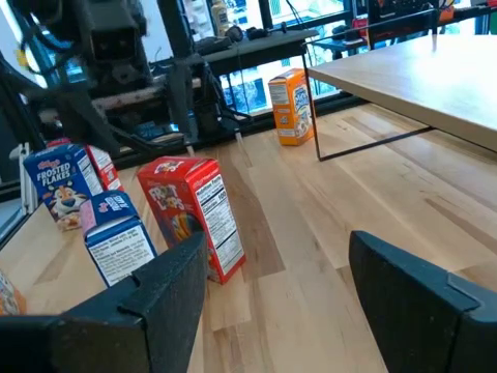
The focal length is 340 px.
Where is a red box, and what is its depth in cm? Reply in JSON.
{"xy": [180, 181], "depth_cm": 29.0}
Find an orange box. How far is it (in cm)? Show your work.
Position in the image: (289, 93)
Edge pixels: (286, 73), (298, 144)
Size in the image = √((298 - 286)² + (144 - 73)²) = 72 px
True size ≈ 12.8 cm
Depth = focal length · true size / size in the image = 340 · 12.8 / 72 = 60.4 cm
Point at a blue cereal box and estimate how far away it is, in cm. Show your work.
Position in the image: (118, 245)
Edge pixels: (87, 248), (141, 222)
Size in the image = √((141 - 87)² + (248 - 222)²) = 60 px
True size ≈ 3.9 cm
Depth = focal length · true size / size in the image = 340 · 3.9 / 60 = 22.1 cm
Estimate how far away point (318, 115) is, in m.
0.759
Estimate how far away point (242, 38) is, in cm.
137.7
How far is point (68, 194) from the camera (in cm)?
50.1
